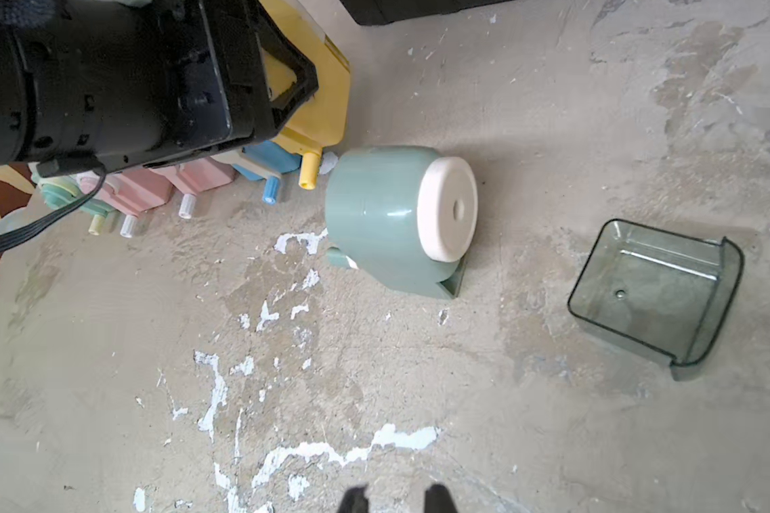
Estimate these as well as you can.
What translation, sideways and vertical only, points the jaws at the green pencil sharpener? left by 1 millimeter, up by 3 millimeters
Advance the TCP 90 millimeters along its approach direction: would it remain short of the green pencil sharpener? yes
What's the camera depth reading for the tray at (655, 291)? 222 millimeters
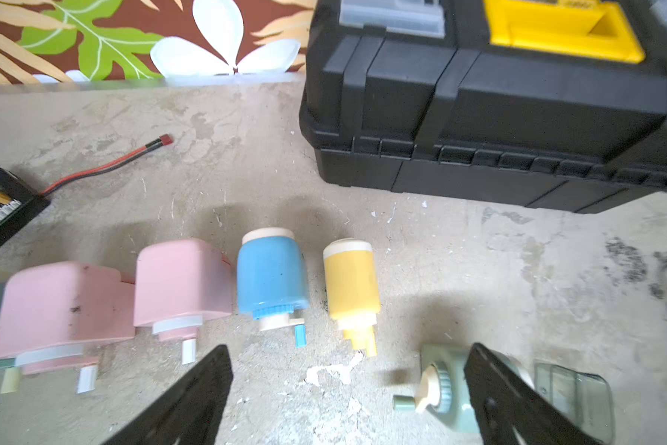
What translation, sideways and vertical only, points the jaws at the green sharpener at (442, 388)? right by 71 millimeters, down by 112 millimeters
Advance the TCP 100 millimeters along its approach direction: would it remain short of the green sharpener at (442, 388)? no
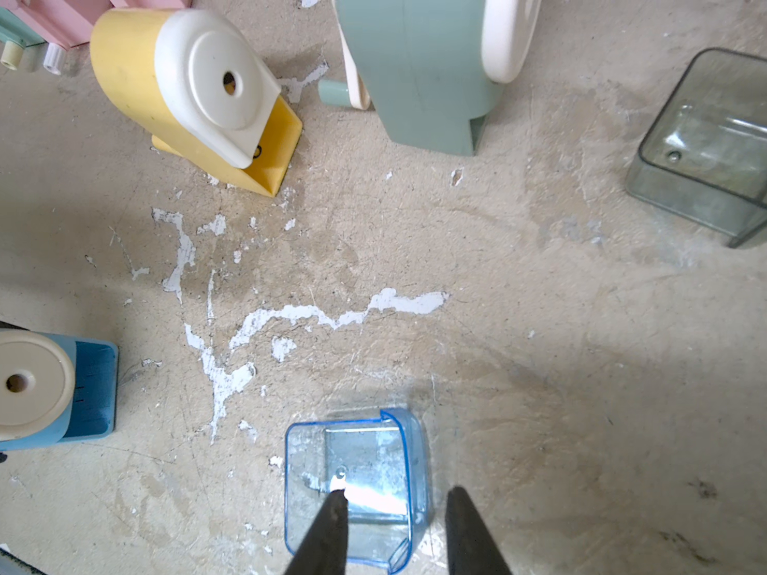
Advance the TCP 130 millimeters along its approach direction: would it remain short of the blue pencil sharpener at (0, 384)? no
